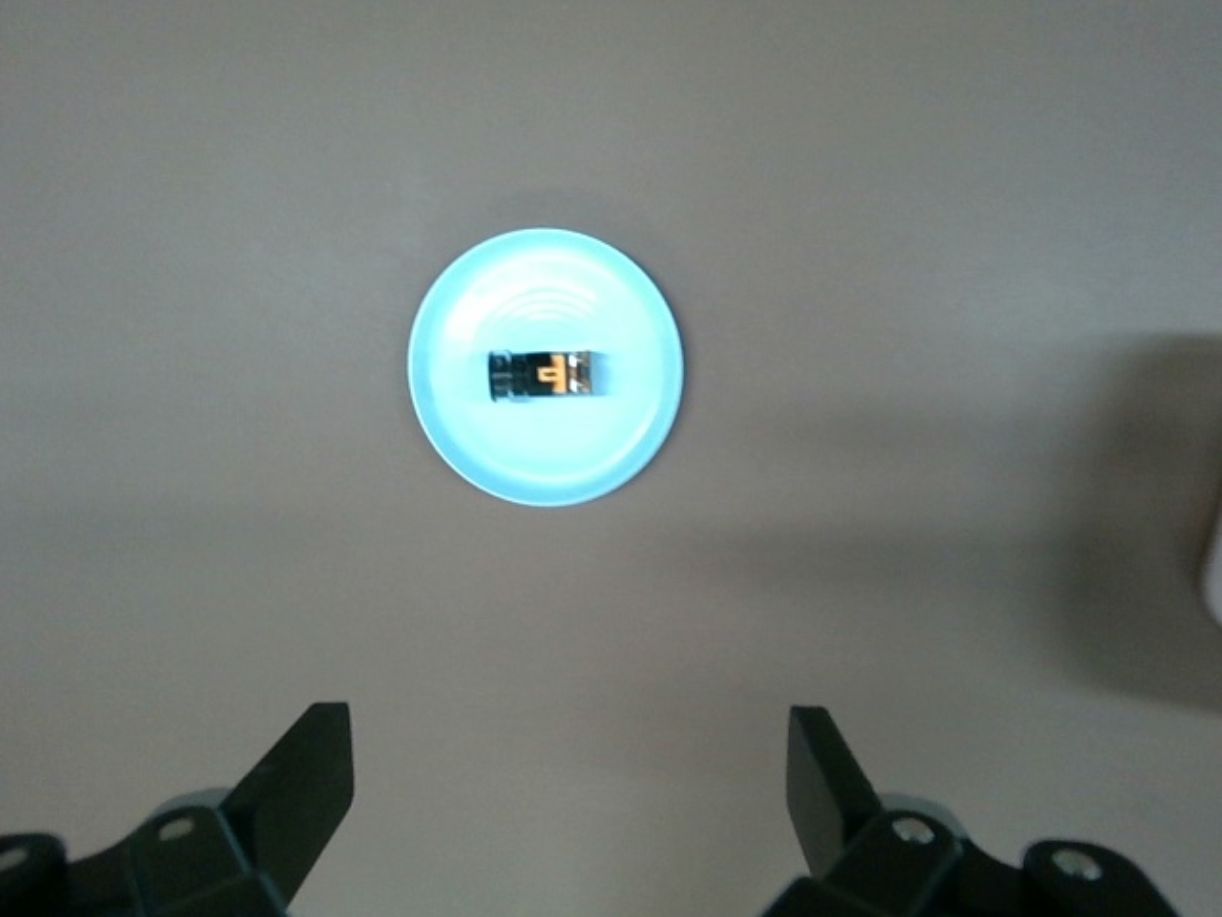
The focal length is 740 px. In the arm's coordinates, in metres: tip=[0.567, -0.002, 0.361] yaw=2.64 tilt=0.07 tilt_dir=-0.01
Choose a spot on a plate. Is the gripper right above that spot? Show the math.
Plate: pixel (455, 430)
Going straight down, the gripper lands at: (634, 492)
Gap right in the image ~ -0.125 m
Gap up in the image ~ 0.045 m
Image right, in the arm's axes = (cos(yaw), sin(yaw)) = (cos(2.64), sin(2.64)) = (-0.877, 0.481)
Image up, in the arm's axes = (-sin(yaw), cos(yaw)) = (-0.481, -0.877)
Move = gap right * image right + gap up * image up = -0.125 * (-0.877, 0.481) + 0.045 * (-0.481, -0.877) = (0.088, -0.100) m
New position = tip + move = (0.567, -0.002) + (0.088, -0.100) = (0.655, -0.102) m
Distance to move = sqrt(0.088**2 + (-0.100)**2) = 0.133 m
Lined up (within 0.02 m)? 0.133 >= 0.02, so no
